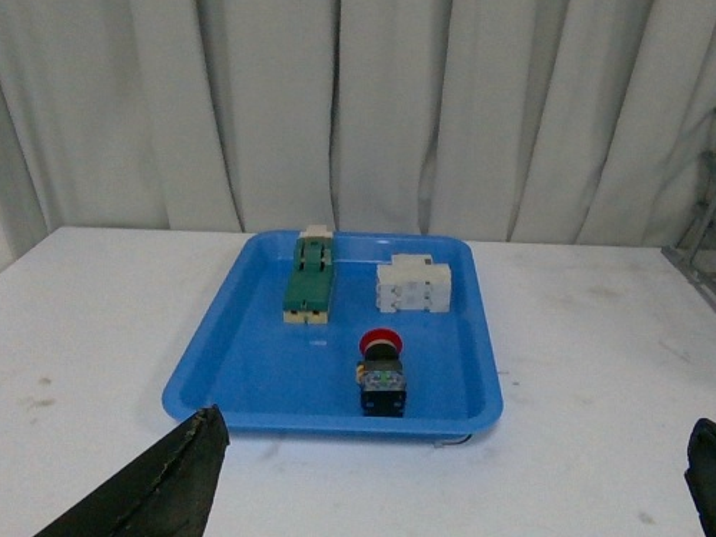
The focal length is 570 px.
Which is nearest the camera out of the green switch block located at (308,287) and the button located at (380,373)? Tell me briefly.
The nearer one is the button.
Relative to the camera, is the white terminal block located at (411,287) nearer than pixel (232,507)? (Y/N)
N
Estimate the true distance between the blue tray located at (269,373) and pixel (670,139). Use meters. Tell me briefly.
Straight line: 0.52 metres.
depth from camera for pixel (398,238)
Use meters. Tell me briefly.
Close to 0.69 metres.
